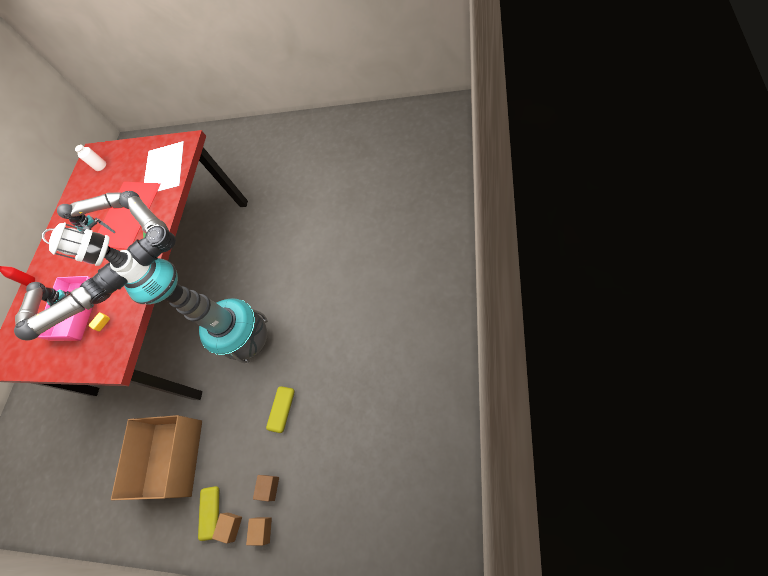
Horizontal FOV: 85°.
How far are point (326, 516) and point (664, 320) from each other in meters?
2.622

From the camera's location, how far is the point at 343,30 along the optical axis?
3072 millimetres

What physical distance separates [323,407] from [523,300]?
2.647 meters

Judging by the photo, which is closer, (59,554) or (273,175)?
(59,554)

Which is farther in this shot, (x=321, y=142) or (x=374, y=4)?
(x=321, y=142)

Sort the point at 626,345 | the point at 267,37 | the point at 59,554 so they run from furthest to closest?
the point at 267,37
the point at 59,554
the point at 626,345

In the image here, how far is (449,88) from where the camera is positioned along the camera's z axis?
347.1 centimetres

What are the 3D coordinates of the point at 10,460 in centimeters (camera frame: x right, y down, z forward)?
(-261.0, 120.5, 291.2)

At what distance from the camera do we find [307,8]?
294.2cm

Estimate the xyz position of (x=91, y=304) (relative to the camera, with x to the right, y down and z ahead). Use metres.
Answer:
(-1.305, 0.074, 1.860)

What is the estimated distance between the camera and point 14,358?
7.640 ft

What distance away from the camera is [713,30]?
130 mm

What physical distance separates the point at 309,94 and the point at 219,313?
7.269 feet

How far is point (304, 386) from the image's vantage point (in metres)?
2.695

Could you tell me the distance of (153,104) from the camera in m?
3.838

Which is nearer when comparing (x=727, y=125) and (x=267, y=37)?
(x=727, y=125)

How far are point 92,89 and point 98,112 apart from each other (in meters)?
0.277

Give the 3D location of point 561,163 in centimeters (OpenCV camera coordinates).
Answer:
(5.2, -3.6, 12.1)

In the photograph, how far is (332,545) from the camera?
2.286m

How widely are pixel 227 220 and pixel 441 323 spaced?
1.970 metres

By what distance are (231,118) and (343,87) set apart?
1170 mm

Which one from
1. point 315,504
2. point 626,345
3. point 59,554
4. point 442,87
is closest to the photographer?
point 626,345

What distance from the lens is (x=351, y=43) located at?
316.2 cm
